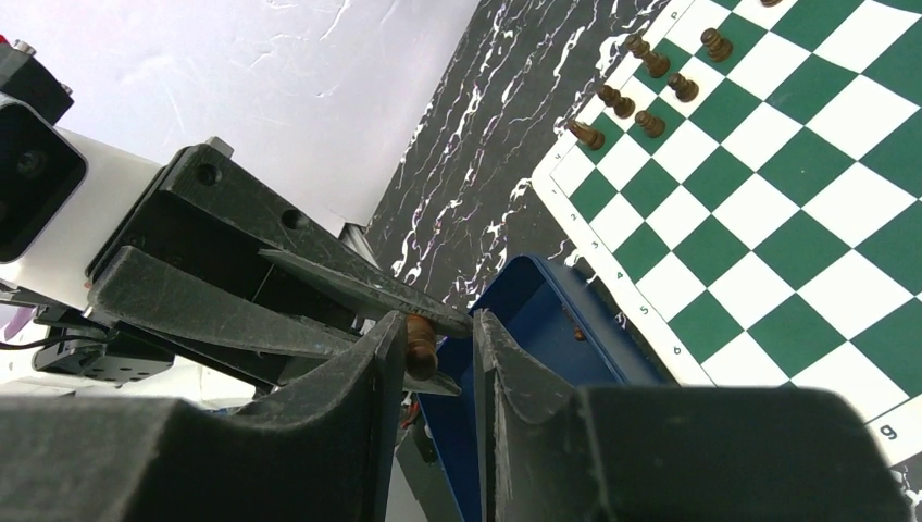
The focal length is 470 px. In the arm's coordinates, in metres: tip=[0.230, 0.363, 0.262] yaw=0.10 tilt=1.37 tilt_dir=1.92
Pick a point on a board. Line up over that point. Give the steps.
Board: at (740, 220)
Where the gripper would land: (739, 382)
Offset right in the image: about 0.024 m
Offset up in the image: about 0.103 m
Image right, in the arm's axes = (cos(yaw), sin(yaw)) = (cos(0.10), sin(0.10)) = (0.995, 0.100)
Image up, in the arm's axes = (-sin(yaw), cos(yaw)) = (-0.100, 0.995)
Move = offset right * image right + offset up * image up = 0.024 * (0.995, 0.100) + 0.103 * (-0.100, 0.995) = (0.014, 0.105) m
New position = tip + move = (0.230, 0.363) + (0.014, 0.105) = (0.244, 0.468) m
Distance to move = sqrt(0.014^2 + 0.105^2) = 0.106 m
Lined up to begin with (within 0.02 m)? 0.106 >= 0.02, so no
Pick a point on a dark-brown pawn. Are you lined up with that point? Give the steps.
Dark-brown pawn: at (587, 135)
Where the gripper would land: (739, 382)
Offset right in the image: about -0.067 m
Offset up in the image: about 0.212 m
Image right, in the arm's axes = (cos(yaw), sin(yaw)) = (cos(0.10), sin(0.10)) = (0.995, 0.100)
Image up, in the arm's axes = (-sin(yaw), cos(yaw)) = (-0.100, 0.995)
Move = offset right * image right + offset up * image up = -0.067 * (0.995, 0.100) + 0.212 * (-0.100, 0.995) = (-0.088, 0.204) m
New position = tip + move = (0.230, 0.363) + (-0.088, 0.204) = (0.142, 0.567) m
Distance to move = sqrt((-0.088)^2 + 0.204^2) = 0.222 m
Lined up (within 0.02 m)? 0.222 >= 0.02, so no
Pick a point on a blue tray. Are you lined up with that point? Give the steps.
Blue tray: at (526, 293)
Where the gripper would land: (739, 382)
Offset right in the image: about -0.158 m
Offset up in the image: about 0.096 m
Image right, in the arm's axes = (cos(yaw), sin(yaw)) = (cos(0.10), sin(0.10)) = (0.995, 0.100)
Image up, in the arm's axes = (-sin(yaw), cos(yaw)) = (-0.100, 0.995)
Move = offset right * image right + offset up * image up = -0.158 * (0.995, 0.100) + 0.096 * (-0.100, 0.995) = (-0.167, 0.080) m
New position = tip + move = (0.230, 0.363) + (-0.167, 0.080) = (0.063, 0.443) m
Distance to move = sqrt((-0.167)^2 + 0.080^2) = 0.185 m
Lined up (within 0.02 m)? 0.185 >= 0.02, so no
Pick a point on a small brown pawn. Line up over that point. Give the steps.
Small brown pawn: at (655, 125)
Where the gripper would land: (739, 382)
Offset right in the image: about -0.014 m
Offset up in the image: about 0.197 m
Image right, in the arm's axes = (cos(yaw), sin(yaw)) = (cos(0.10), sin(0.10)) = (0.995, 0.100)
Image up, in the arm's axes = (-sin(yaw), cos(yaw)) = (-0.100, 0.995)
Move = offset right * image right + offset up * image up = -0.014 * (0.995, 0.100) + 0.197 * (-0.100, 0.995) = (-0.034, 0.195) m
New position = tip + move = (0.230, 0.363) + (-0.034, 0.195) = (0.196, 0.558) m
Distance to move = sqrt((-0.034)^2 + 0.195^2) = 0.198 m
Lined up to begin with (within 0.02 m)? 0.198 >= 0.02, so no
